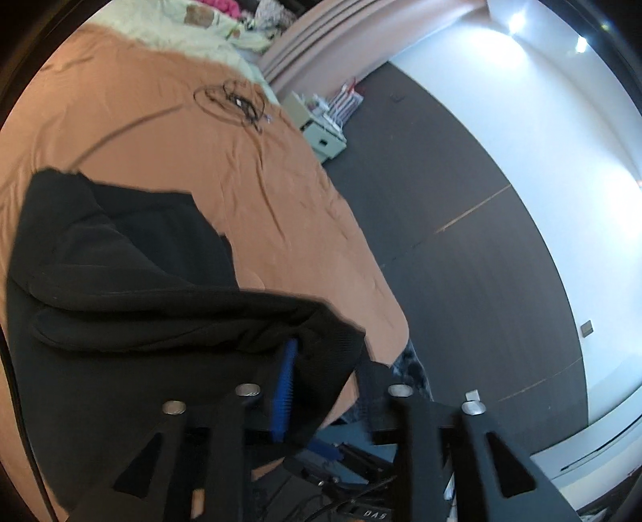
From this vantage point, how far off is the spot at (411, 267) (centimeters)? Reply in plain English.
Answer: From the lens, the spot at (411, 267) is about 139.3 centimetres away.
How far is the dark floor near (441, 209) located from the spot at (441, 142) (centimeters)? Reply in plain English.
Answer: The estimated distance from the spot at (441, 142) to the dark floor near (441, 209) is 42.8 centimetres.
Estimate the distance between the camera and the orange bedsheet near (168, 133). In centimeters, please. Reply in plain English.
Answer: The z-distance from the camera to the orange bedsheet near (168, 133) is 34.8 centimetres.
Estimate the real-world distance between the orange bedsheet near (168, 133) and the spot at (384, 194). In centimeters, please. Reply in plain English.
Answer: Between the orange bedsheet near (168, 133) and the spot at (384, 194), the distance is 132.0 centimetres.
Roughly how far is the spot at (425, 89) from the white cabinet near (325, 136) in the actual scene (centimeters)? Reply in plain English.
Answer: The distance from the spot at (425, 89) to the white cabinet near (325, 136) is 79.0 centimetres.
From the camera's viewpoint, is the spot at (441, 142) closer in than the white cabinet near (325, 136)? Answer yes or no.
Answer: yes
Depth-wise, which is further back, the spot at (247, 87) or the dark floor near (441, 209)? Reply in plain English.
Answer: From the camera's viewpoint, the farther of the spot at (247, 87) and the dark floor near (441, 209) is the dark floor near (441, 209).
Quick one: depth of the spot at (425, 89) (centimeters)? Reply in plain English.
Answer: Along the camera's viewing axis, the spot at (425, 89) is 119.1 centimetres out.
